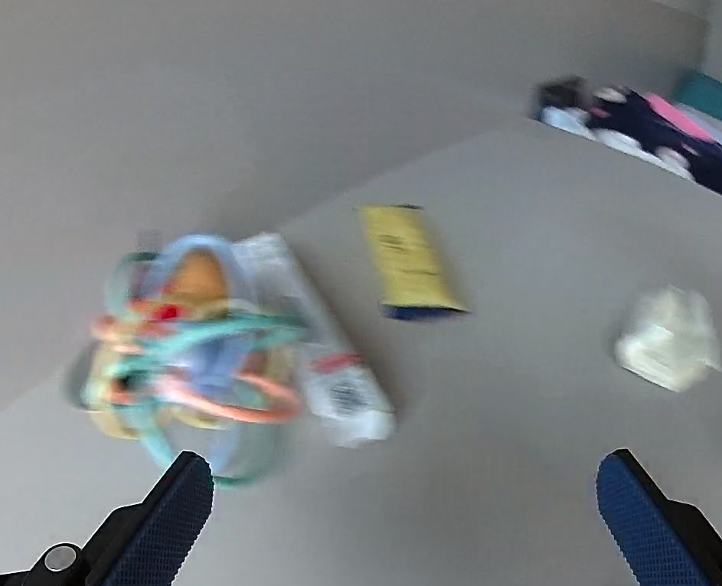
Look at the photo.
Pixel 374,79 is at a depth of 391 mm.
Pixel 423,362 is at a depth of 269 mm.
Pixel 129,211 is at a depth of 281 mm.
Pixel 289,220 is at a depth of 393 mm.
